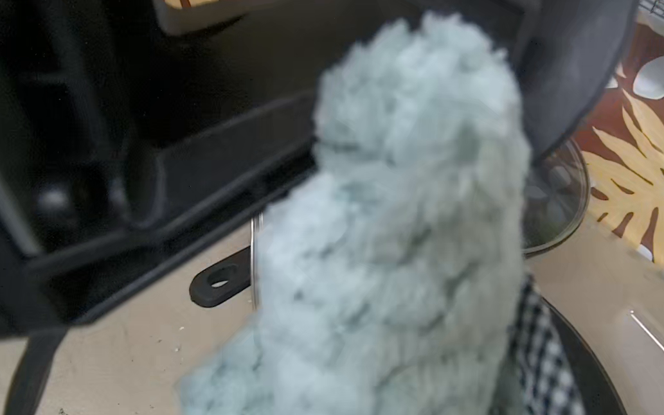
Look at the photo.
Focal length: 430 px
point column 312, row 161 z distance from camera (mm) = 69
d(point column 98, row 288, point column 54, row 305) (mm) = 5
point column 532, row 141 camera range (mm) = 71
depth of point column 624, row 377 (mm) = 424
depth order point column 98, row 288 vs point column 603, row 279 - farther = point column 603, row 279
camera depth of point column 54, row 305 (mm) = 62
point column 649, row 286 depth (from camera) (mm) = 506
